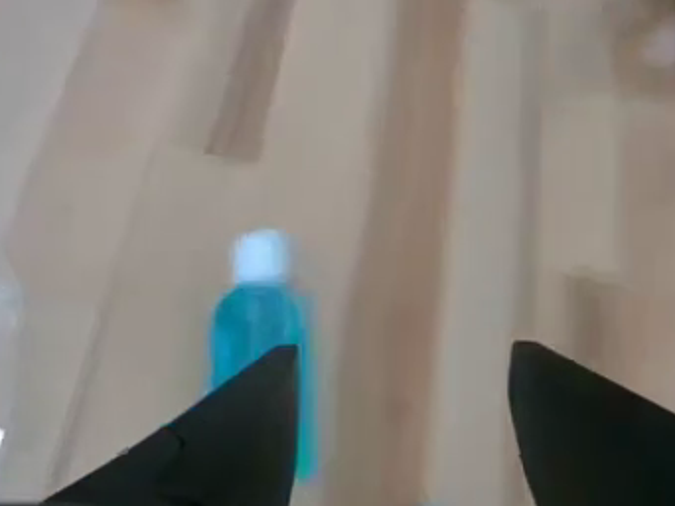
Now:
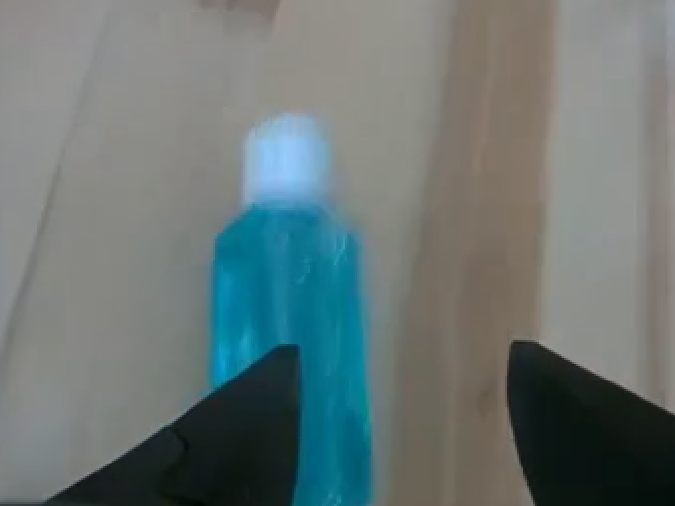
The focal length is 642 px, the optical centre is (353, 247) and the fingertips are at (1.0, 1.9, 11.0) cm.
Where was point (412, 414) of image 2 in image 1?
[346, 419]
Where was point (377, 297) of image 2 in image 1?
[322, 341]
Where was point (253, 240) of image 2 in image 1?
[235, 309]
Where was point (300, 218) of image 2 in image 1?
[270, 294]
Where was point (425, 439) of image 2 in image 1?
[355, 436]
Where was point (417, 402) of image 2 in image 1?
[350, 411]
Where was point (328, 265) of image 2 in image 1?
[285, 323]
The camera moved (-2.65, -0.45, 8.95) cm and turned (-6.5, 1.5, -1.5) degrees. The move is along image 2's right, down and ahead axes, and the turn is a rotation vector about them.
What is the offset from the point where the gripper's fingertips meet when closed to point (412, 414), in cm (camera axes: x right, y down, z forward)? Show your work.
Match in image 1: (346, 419)
Lens distortion: small
Without the rotation = (346, 419) rotated by (6.5, -1.5, 1.5) degrees = (326, 343)
Parallax in x = 326 - 412 = -86 px
Pixels from centre = 326 - 353 = -27 px
Depth = (focal length × move right - pixels from centre × move ahead) / parallax = (642 × (-2.65) - (-27) × 8.95) / (-86) = (-1701.3 - (-241.65)) / (-86) = -1459.65 / (-86) = 17.0 cm
Right of the camera = (x - centre x) × depth / focal length = (412 - 353) × 17.0 / 642 = 1.6 cm
Down from the camera = (y - centre y) × depth / focal length = (414 - 247) × 17.0 / 642 = 4.4 cm
Offset = (right, down, depth) - fingertips = (1.6, 4.4, 17.0) - (1.0, 1.9, 11.0) = (0.6, 2.5, 6.0) cm
Between the fingers? no
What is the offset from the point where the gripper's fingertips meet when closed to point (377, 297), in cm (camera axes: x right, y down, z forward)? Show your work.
Match in image 1: (322, 341)
Lens distortion: small
Without the rotation = (322, 341) rotated by (6.5, -1.5, 1.5) degrees = (304, 267)
Parallax in x = 304 - 377 = -73 px
Pixels from centre = 304 - 353 = -49 px
Depth = (focal length × move right - pixels from centre × move ahead) / parallax = (642 × (-2.65) - (-49) × 8.95) / (-73) = (-1701.3 - (-438.55)) / (-73) = -1262.75 / (-73) = 17.3 cm
Right of the camera = (x - centre x) × depth / focal length = (377 - 353) × 17.3 / 642 = 0.6 cm
Down from the camera = (y - centre y) × depth / focal length = (297 - 247) × 17.3 / 642 = 1.3 cm
Offset = (right, down, depth) - fingertips = (0.6, 1.3, 17.3) - (1.0, 1.9, 11.0) = (-0.4, -0.6, 6.3) cm
Between the fingers? no
